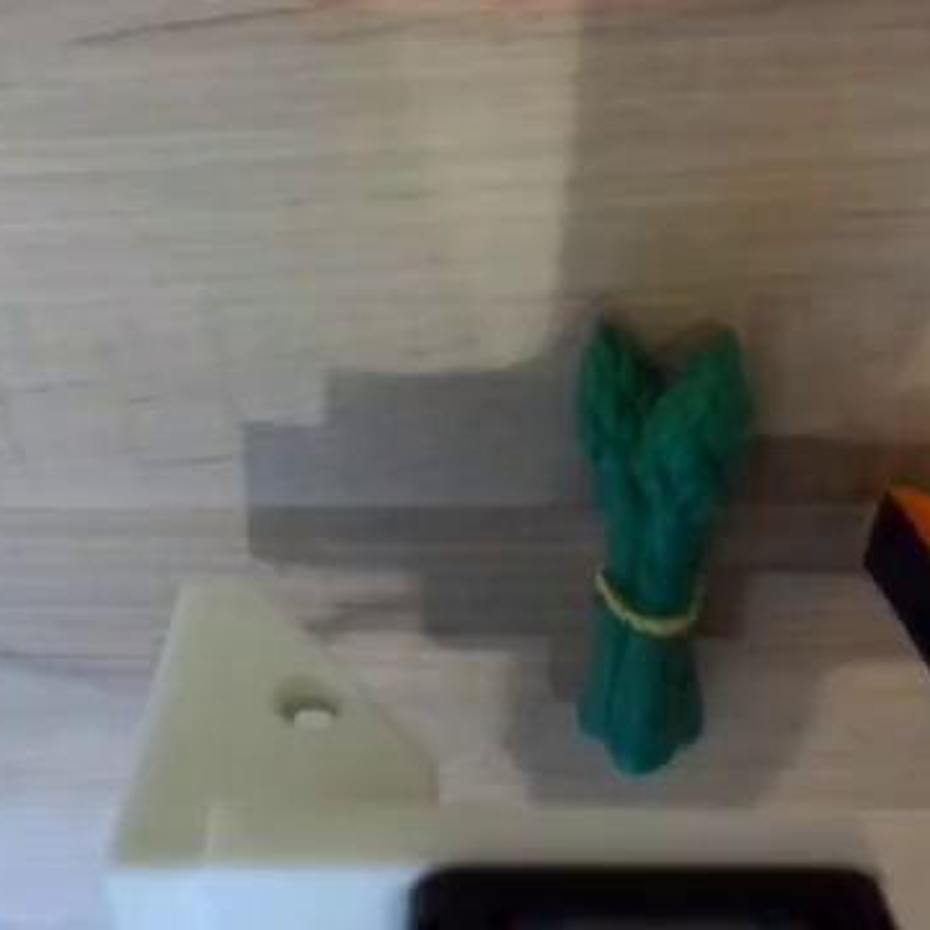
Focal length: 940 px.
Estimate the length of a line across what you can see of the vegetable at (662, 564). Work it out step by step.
True span: about 8.8 cm
Endpoints: (662, 360), (662, 765)
Span in pixels = 765 - 360 = 405 px
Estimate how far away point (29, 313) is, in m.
0.18
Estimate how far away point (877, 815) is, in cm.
24.4
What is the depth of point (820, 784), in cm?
24.0
